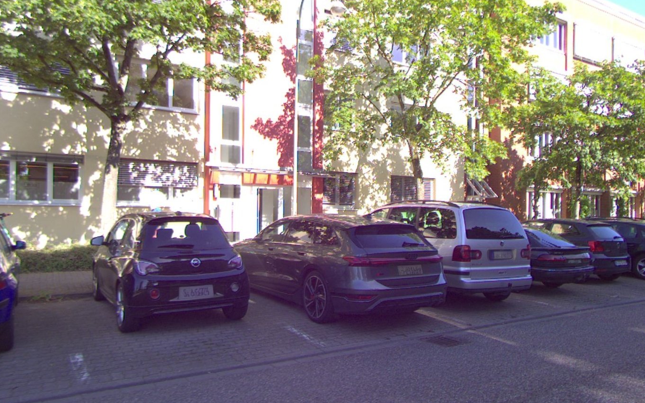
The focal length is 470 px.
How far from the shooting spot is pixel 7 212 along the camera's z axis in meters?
13.9

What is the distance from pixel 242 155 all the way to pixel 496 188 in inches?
617

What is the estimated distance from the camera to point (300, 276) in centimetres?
684

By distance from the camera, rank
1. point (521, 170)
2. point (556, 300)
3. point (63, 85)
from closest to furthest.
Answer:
point (556, 300)
point (63, 85)
point (521, 170)

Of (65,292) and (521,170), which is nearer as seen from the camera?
(65,292)

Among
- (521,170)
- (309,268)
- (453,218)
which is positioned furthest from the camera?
(521,170)

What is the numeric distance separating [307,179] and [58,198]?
9193 millimetres

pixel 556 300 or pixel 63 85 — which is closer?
pixel 556 300

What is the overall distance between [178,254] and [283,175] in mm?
12835

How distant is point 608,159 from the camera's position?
20.5m

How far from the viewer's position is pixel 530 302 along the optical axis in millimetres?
8381

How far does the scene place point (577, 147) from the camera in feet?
66.6

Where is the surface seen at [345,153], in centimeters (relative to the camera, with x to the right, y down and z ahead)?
(102, -205, 2087)

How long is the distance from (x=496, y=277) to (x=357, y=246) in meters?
2.81

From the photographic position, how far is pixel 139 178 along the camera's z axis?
16208mm

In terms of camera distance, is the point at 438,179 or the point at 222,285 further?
the point at 438,179

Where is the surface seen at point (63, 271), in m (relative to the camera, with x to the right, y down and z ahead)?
(-5.75, 1.49, 10.11)

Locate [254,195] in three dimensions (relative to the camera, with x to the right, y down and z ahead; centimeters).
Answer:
(-268, -23, 1809)

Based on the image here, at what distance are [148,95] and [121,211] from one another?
534cm

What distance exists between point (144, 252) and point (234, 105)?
12809 millimetres

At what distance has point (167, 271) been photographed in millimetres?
5693

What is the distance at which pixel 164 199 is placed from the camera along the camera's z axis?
54.8ft

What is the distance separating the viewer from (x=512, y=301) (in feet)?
27.5
